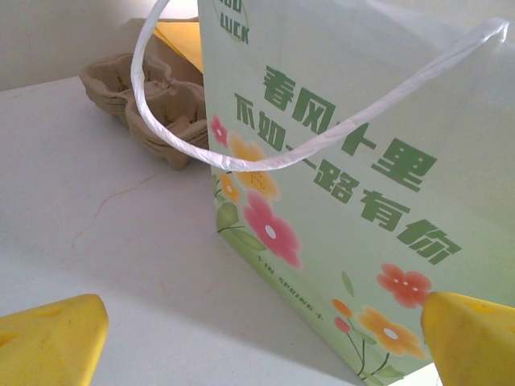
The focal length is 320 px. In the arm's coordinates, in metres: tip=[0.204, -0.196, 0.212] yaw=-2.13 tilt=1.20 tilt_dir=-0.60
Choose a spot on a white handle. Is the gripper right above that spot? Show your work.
White handle: at (496, 26)
Where the gripper would land: below the image
Offset right in the image ≈ 0.054 m
Offset up in the image ≈ 0.048 m
Image right, in the arm's axes = (cos(yaw), sin(yaw)) = (cos(-2.13), sin(-2.13)) = (-0.531, -0.848)
Image up, in the arm's axes = (-sin(yaw), cos(yaw)) = (0.848, -0.531)
Move = offset right × image right + offset up × image up = 0.054 × (-0.531, -0.848) + 0.048 × (0.848, -0.531) = (0.012, -0.071) m
New position = tip + move = (0.204, -0.196) + (0.012, -0.071) = (0.216, -0.267) m
Distance to move = √(0.012² + (-0.071)²) = 0.072 m
Lined up (within 0.02 m)? 0.072 ≥ 0.02, so no
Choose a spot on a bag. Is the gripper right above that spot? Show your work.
Bag: at (394, 211)
Where the gripper would land: below the image
Offset right in the image ≈ 0.059 m
Offset up in the image ≈ 0.049 m
Image right, in the arm's axes = (cos(yaw), sin(yaw)) = (cos(-2.13), sin(-2.13)) = (-0.531, -0.848)
Image up, in the arm's axes = (-sin(yaw), cos(yaw)) = (0.848, -0.531)
Move = offset right × image right + offset up × image up = 0.059 × (-0.531, -0.848) + 0.049 × (0.848, -0.531) = (0.010, -0.076) m
New position = tip + move = (0.204, -0.196) + (0.010, -0.076) = (0.214, -0.272) m
Distance to move = √(0.010² + (-0.076)²) = 0.077 m
Lined up (within 0.02 m)? 0.077 ≥ 0.02, so no
